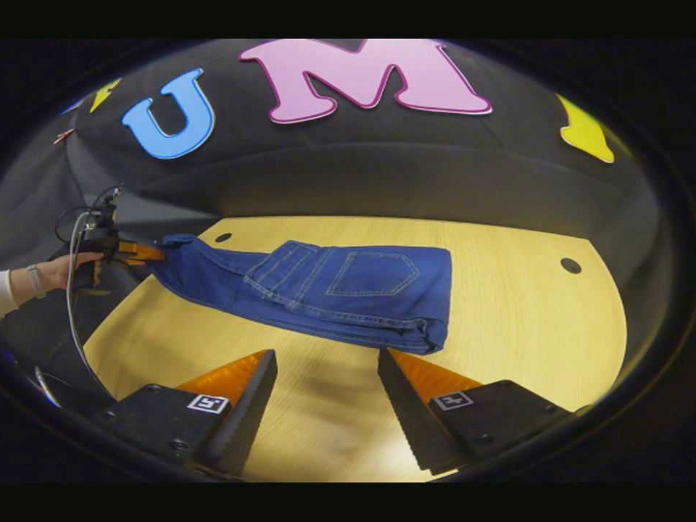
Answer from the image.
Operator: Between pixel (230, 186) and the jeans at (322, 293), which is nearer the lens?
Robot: The jeans at (322, 293).
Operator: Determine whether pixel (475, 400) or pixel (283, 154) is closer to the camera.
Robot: Pixel (475, 400).
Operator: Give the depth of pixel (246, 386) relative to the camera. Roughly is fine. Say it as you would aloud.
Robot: Eight centimetres.
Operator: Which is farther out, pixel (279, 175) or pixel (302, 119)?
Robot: Pixel (279, 175).
